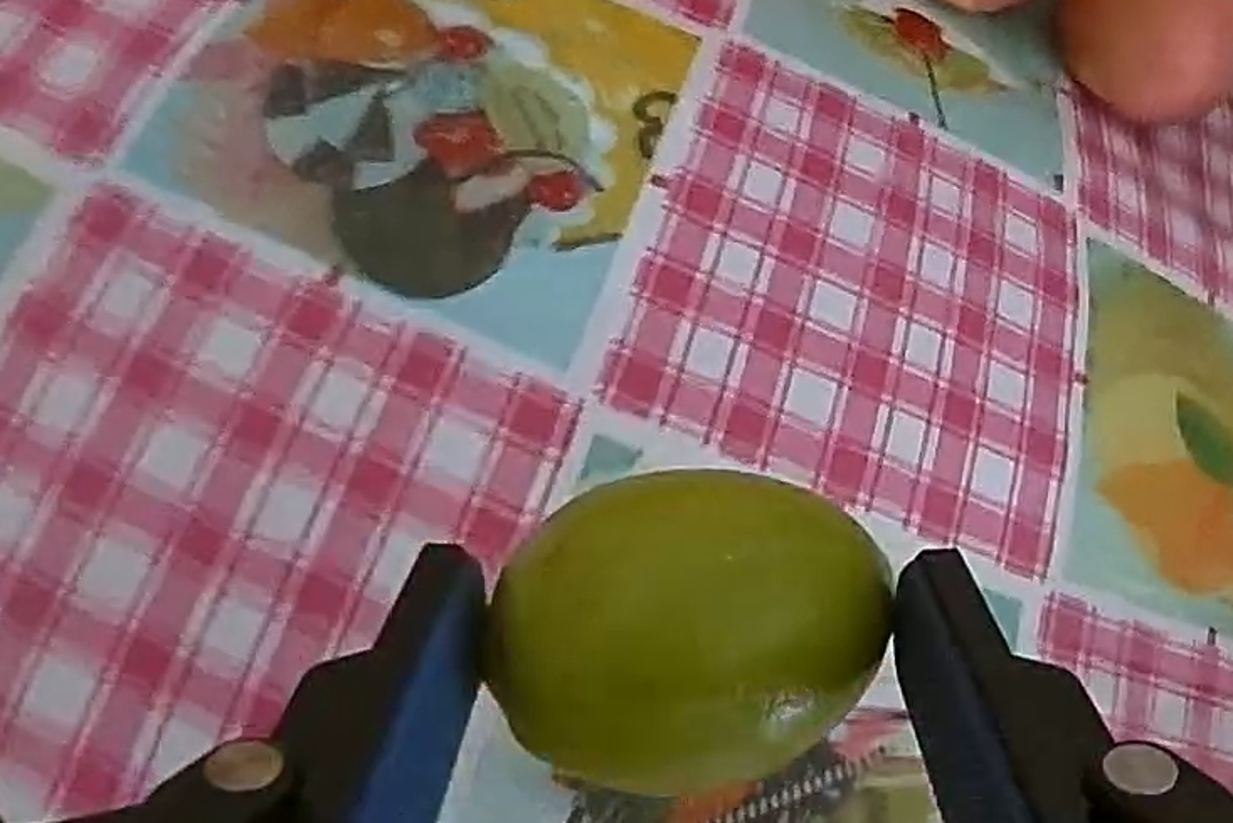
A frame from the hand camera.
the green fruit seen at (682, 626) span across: 43 mm
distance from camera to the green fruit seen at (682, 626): 101 mm
